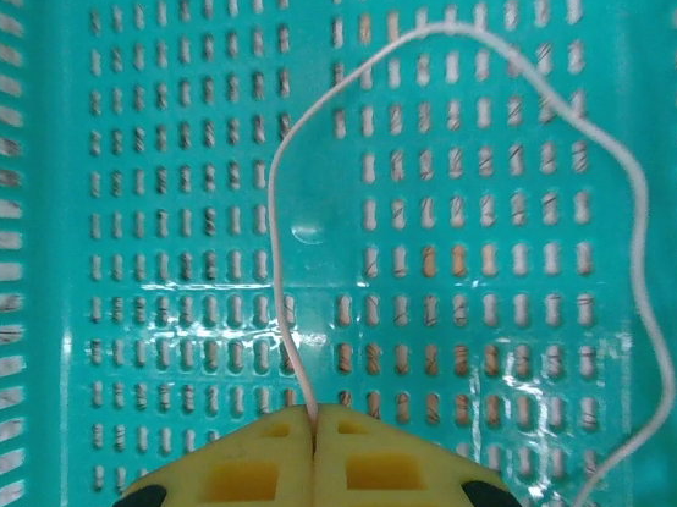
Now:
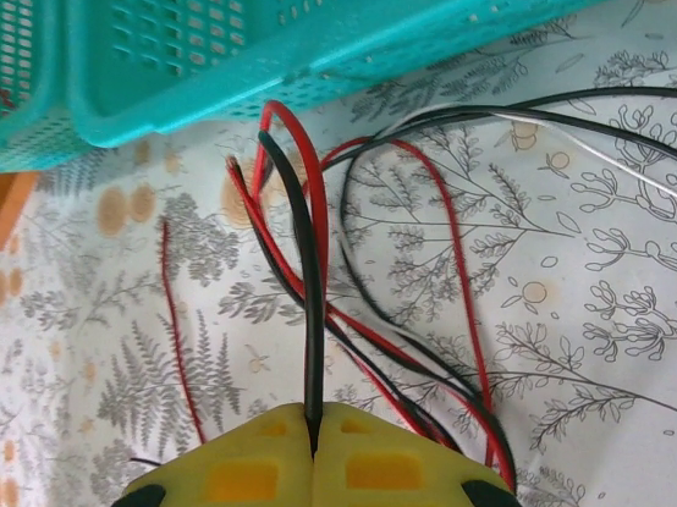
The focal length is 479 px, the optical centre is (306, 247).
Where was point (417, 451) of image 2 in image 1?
on the gripper
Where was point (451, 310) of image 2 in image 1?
out of view
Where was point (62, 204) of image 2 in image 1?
out of view
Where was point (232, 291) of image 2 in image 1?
out of view
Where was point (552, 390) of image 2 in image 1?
out of view
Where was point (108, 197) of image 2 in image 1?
out of view
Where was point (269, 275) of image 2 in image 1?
out of view
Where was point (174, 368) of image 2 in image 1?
out of view
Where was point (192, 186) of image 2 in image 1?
out of view
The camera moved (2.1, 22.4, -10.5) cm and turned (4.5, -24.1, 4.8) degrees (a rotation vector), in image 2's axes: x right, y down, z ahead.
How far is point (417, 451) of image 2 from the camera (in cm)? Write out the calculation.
Same point in image 1: it moves with the camera, so can't triangulate
Depth ≈ 7.2 cm
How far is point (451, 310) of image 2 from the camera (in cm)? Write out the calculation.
Same point in image 1: out of view, so can't triangulate
Depth ≈ 21.6 cm
